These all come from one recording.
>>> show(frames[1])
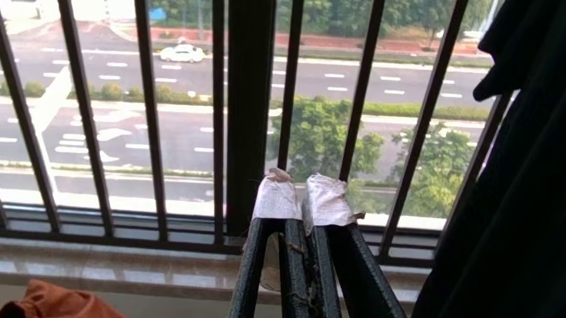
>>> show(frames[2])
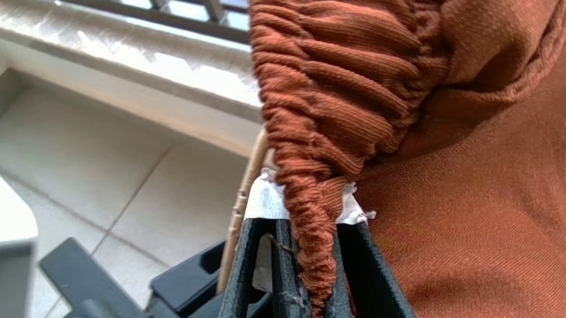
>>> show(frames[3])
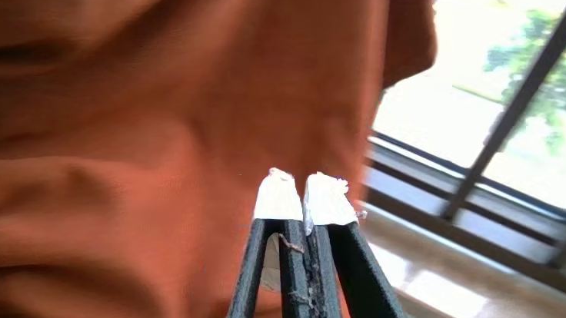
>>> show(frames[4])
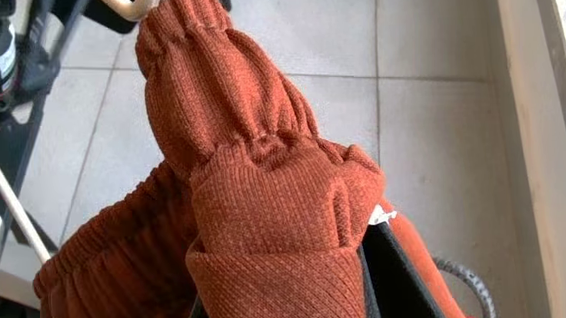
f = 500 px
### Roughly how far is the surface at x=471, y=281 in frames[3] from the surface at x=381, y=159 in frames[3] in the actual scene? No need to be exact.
19 cm

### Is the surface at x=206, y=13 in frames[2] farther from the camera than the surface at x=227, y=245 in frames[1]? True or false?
False

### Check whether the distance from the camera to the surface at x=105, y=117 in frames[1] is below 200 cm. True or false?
True

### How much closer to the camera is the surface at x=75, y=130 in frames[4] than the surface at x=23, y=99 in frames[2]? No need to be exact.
24 cm

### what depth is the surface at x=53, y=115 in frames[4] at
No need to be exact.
114 cm

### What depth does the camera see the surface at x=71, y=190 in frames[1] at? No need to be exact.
112 cm

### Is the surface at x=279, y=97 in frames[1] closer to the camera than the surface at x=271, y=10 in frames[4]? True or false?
True

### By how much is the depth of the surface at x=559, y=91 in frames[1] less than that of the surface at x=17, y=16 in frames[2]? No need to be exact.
61 cm

